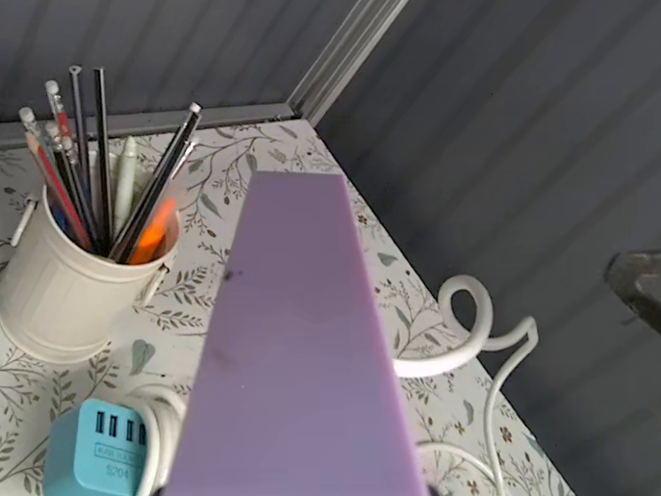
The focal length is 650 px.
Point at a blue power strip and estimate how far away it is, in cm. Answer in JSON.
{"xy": [92, 456], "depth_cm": 36.9}
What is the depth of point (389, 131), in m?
0.831
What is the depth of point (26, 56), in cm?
55.7
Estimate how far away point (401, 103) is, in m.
0.815
